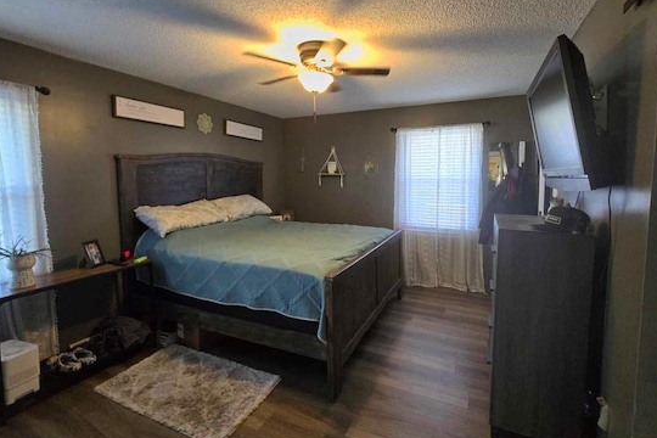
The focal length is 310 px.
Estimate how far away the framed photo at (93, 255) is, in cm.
257.2
